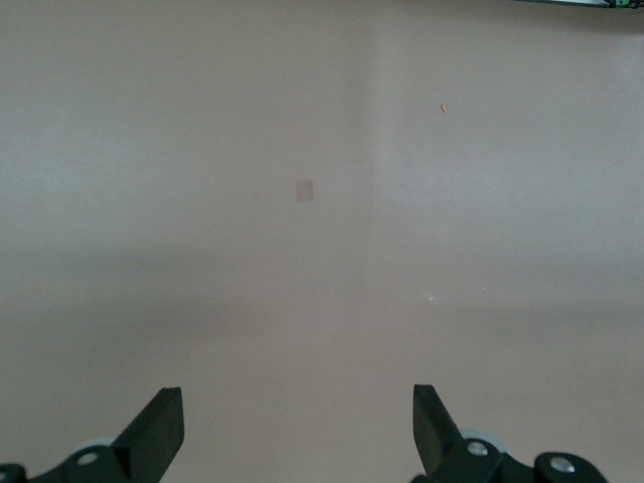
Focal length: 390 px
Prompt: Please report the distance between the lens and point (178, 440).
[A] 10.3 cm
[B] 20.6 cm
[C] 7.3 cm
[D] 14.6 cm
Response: D

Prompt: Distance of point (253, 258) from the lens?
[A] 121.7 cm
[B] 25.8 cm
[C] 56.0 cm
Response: C

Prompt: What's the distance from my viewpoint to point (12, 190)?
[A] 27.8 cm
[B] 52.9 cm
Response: B

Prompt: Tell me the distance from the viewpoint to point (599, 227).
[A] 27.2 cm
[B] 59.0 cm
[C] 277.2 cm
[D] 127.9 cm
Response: B

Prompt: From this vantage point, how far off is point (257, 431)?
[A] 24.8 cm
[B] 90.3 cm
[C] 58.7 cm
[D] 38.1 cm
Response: C

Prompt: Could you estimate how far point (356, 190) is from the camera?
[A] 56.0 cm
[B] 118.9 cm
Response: A

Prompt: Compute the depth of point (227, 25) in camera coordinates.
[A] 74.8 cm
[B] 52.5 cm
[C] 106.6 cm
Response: B

